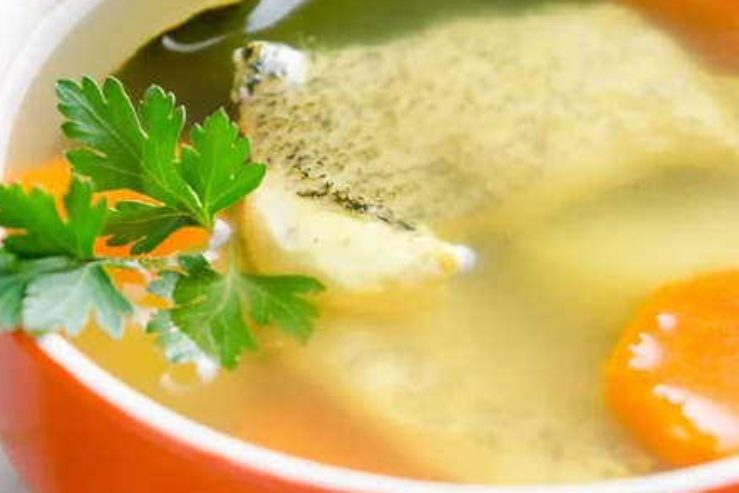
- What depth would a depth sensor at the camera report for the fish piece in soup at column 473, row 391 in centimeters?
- 27.2 centimeters.
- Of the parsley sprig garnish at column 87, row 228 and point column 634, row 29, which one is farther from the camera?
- Point column 634, row 29.
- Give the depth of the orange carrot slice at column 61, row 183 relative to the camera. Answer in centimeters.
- 29.3 centimeters.
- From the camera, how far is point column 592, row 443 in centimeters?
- 26.5 centimeters.
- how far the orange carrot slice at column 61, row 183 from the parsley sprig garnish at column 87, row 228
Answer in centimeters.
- 3.3 centimeters.
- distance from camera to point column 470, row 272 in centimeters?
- 28.9 centimeters.
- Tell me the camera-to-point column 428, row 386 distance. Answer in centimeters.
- 27.2 centimeters.
